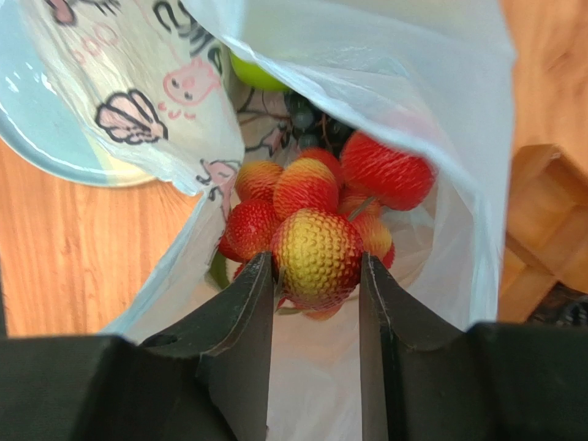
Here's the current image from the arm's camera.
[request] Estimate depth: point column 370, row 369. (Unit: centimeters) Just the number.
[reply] 9.7
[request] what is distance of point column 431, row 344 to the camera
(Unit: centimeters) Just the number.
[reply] 6.6
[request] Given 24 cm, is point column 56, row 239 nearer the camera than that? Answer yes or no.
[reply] no
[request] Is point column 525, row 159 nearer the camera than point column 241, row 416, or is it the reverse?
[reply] point column 241, row 416
